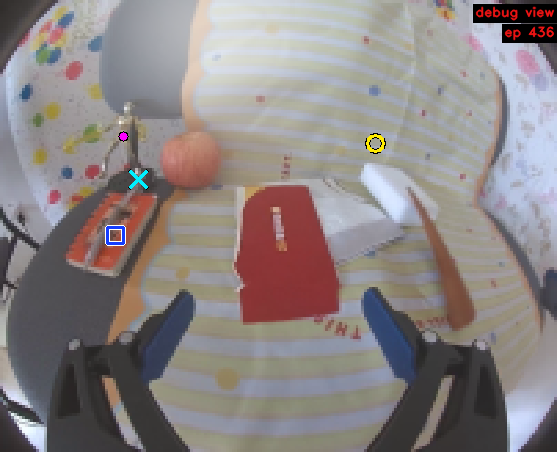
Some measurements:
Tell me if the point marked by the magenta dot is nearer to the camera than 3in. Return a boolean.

False

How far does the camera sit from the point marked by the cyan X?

9.1in.

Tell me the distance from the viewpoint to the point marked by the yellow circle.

10.2in.

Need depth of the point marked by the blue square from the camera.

6.4in.

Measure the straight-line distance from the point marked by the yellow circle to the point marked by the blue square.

13.1in.

